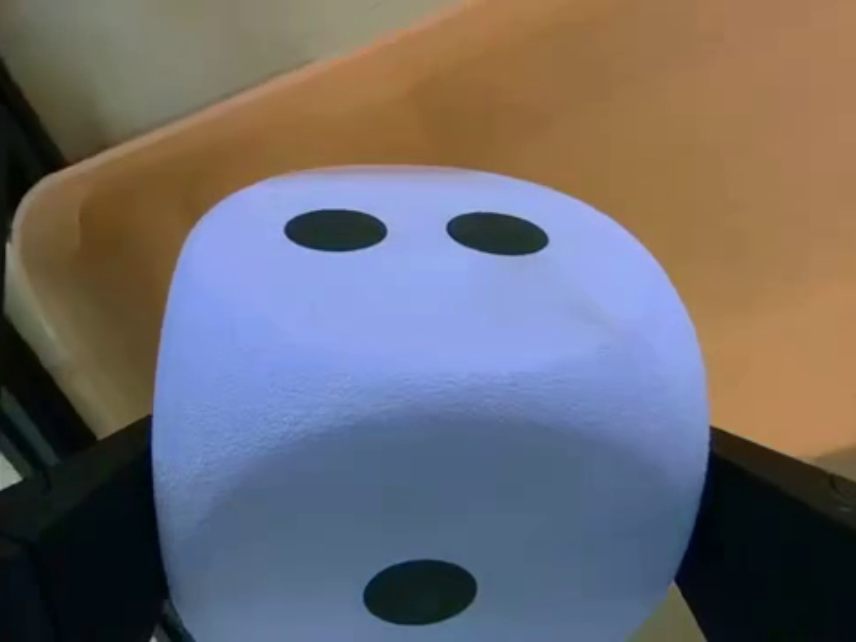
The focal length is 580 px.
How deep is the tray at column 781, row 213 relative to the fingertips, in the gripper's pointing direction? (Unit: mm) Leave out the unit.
76
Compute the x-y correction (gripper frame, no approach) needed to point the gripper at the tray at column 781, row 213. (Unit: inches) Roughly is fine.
5 to the right; 1 up
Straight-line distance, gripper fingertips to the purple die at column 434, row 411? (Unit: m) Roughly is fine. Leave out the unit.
0.04
